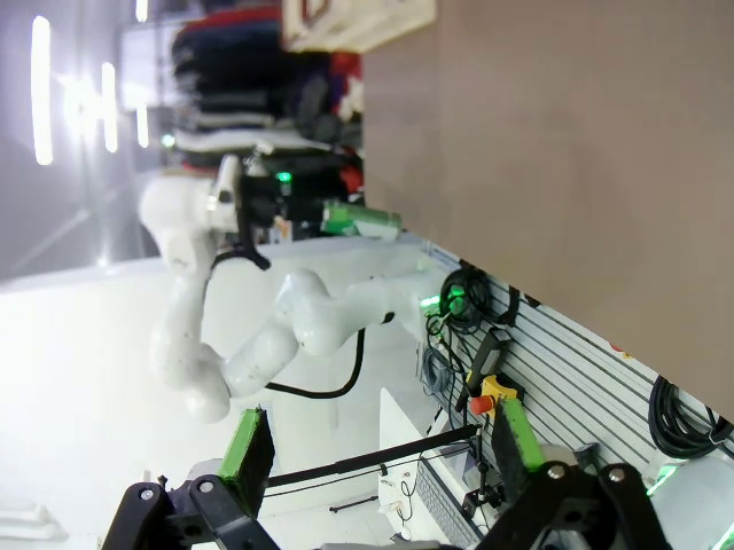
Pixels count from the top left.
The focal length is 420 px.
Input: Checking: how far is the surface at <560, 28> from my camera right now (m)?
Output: Close to 0.392 m.
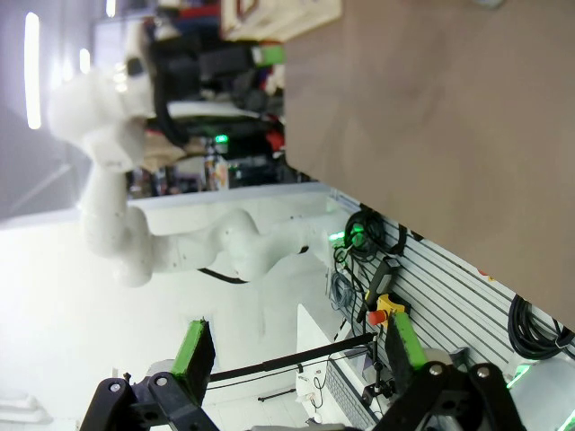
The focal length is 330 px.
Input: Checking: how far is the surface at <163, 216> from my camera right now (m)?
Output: Close to 1.437 m.
